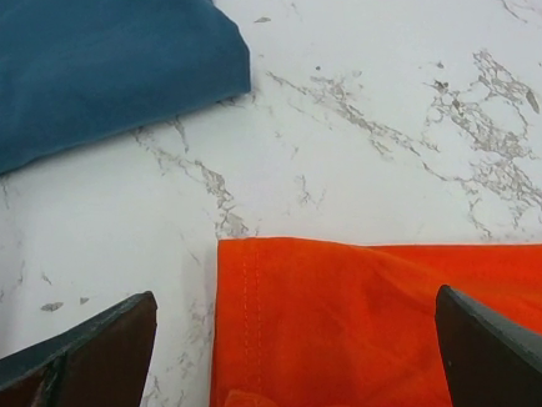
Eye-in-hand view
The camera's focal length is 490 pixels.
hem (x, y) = 237,328
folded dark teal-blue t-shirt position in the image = 45,54
